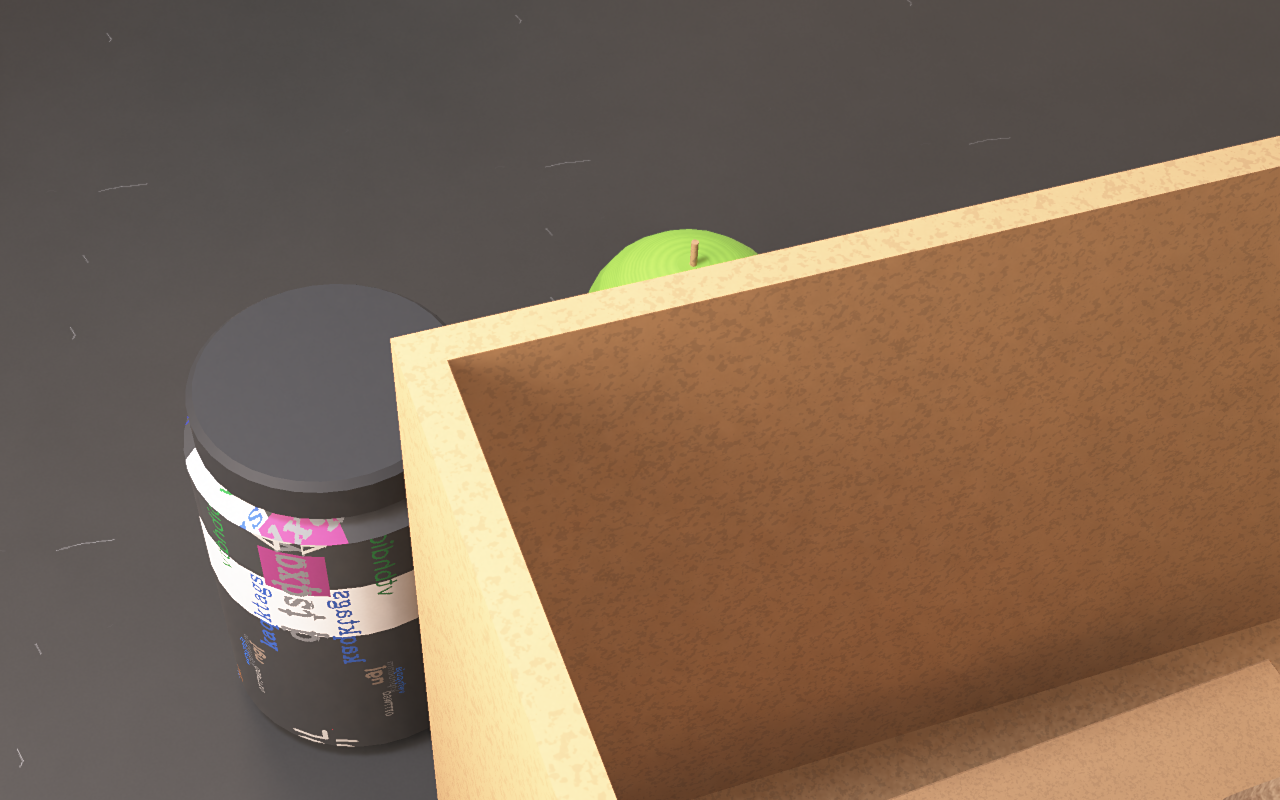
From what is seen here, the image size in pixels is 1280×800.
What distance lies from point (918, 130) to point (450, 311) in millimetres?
222

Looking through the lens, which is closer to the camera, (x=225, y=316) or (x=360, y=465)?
(x=360, y=465)

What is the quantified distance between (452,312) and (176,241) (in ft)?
0.379

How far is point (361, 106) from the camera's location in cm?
74.5

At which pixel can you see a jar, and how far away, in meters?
(312, 509), 0.453 meters

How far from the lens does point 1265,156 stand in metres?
0.403

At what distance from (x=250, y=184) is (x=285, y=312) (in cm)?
24.0

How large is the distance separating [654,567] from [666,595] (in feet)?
0.046

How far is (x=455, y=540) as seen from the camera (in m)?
0.333

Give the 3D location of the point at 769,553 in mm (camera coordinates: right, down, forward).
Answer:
(33, 39, 446)

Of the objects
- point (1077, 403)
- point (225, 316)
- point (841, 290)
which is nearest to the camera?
point (841, 290)

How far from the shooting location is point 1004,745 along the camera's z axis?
0.547 meters

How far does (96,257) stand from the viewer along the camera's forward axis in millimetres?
680

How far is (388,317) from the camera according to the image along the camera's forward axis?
487 millimetres

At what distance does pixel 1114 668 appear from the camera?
56.7 cm

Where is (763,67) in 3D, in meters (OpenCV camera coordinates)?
(0.054, -0.146, 0.773)

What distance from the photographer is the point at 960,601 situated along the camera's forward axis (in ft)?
1.636

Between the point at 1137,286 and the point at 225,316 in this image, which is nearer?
the point at 1137,286
